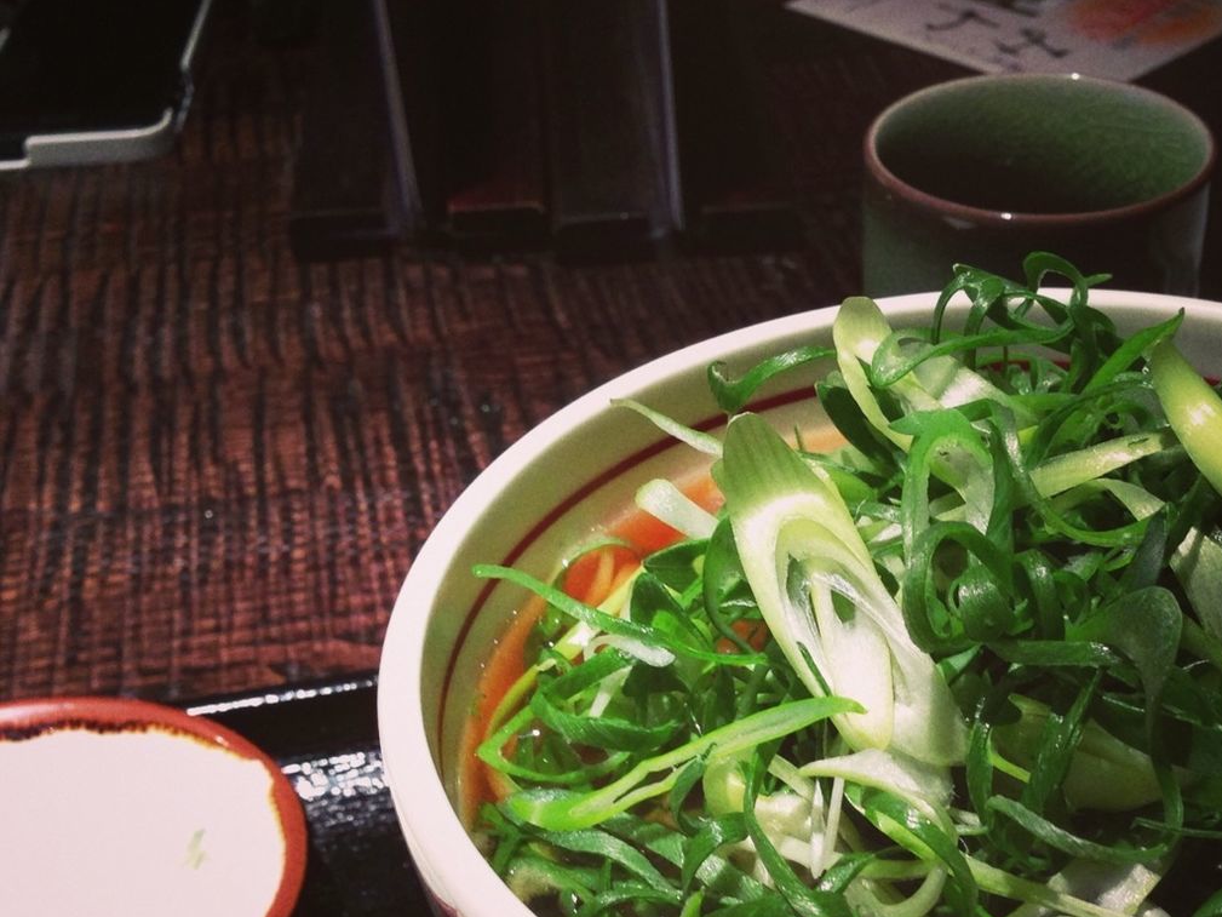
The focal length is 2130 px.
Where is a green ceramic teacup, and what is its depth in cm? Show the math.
Location: (1036, 183)
Edges: (865, 187), (1210, 177)
Size in pixels = sqrt((1210 - 865)^2 + (187 - 177)^2) = 345 px
True size ≈ 7.5 cm
Distance from the camera = focal length * true size / size in pixels = 2130 * 7.5 / 345 = 46.3 cm
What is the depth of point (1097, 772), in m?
0.318
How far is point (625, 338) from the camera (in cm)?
57.3
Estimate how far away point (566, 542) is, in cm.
36.4
